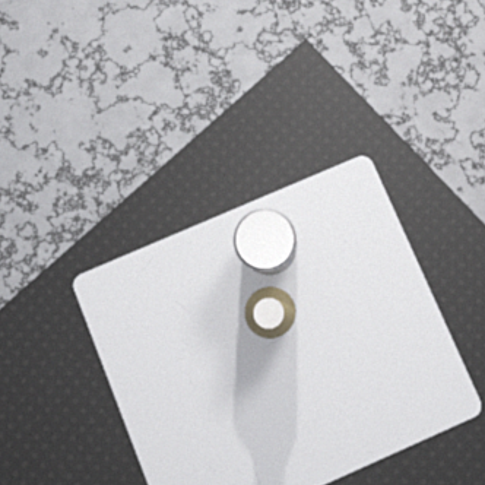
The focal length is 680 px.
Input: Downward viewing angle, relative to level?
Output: 83 degrees.
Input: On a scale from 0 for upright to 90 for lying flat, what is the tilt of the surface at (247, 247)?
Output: 89 degrees.
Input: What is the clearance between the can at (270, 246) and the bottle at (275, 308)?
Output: 0.015 metres.
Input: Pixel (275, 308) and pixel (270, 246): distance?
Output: 0.064 metres.
